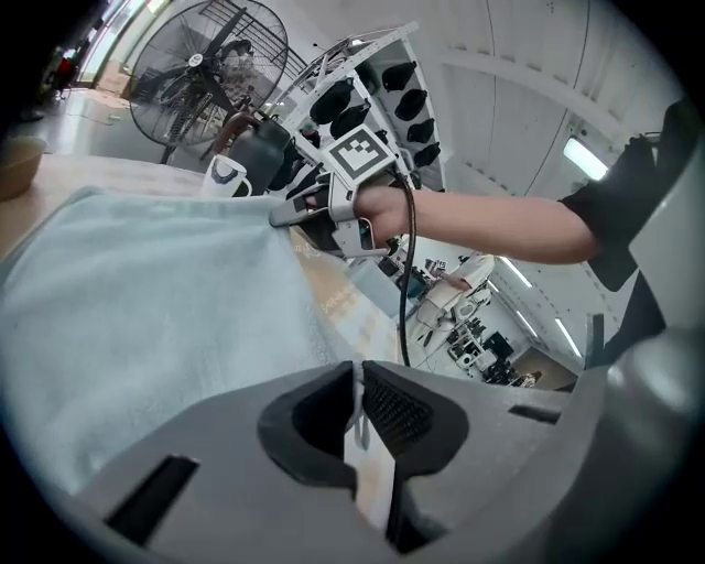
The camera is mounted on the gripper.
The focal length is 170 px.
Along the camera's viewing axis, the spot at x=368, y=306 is 0.462 m out.
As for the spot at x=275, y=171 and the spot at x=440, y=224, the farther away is the spot at x=275, y=171.
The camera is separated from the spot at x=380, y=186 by 0.194 m.
